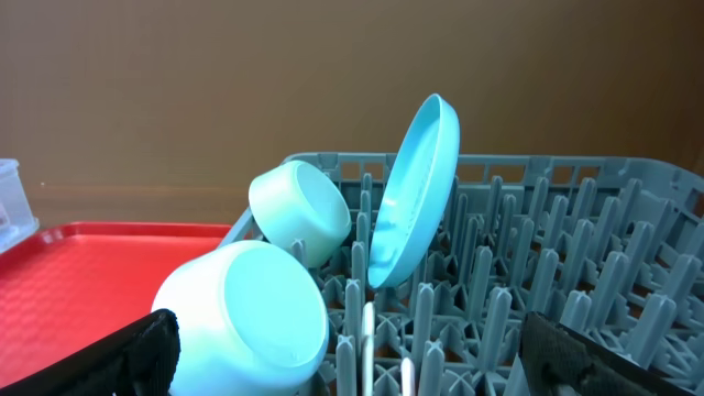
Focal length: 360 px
the blue bowl at (x=248, y=319) depth: 21 cm
closest to lens, the surface at (x=526, y=19) or the surface at (x=253, y=371): the surface at (x=253, y=371)
the surface at (x=545, y=91) range from camera: 55 cm
the surface at (x=116, y=217)-the surface at (x=44, y=360) closer to camera: the surface at (x=44, y=360)
depth of the surface at (x=514, y=173): 49 cm
lens-to-surface at (x=140, y=106) distance: 60 cm
measured distance the surface at (x=140, y=106) to the blue bowl at (x=248, y=319): 54 cm
